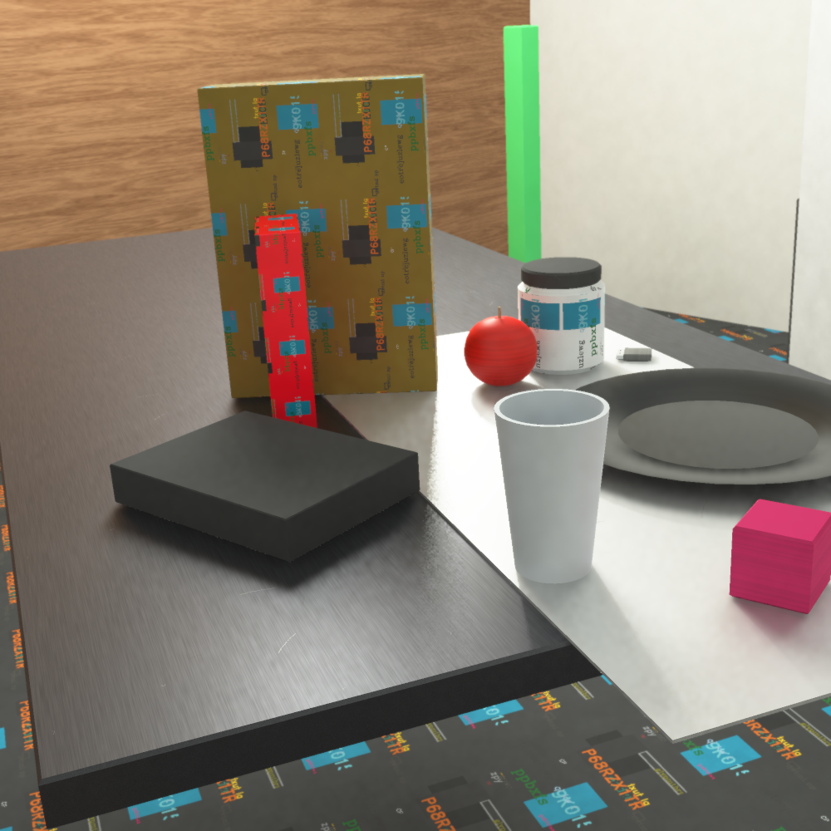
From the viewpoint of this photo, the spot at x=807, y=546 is 2 ft away.
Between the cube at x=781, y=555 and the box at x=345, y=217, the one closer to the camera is the cube.
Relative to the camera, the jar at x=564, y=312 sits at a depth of 3 ft.
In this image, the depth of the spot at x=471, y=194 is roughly 15 ft.
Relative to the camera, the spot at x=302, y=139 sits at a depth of 3 ft.
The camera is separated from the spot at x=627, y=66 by 14 ft.
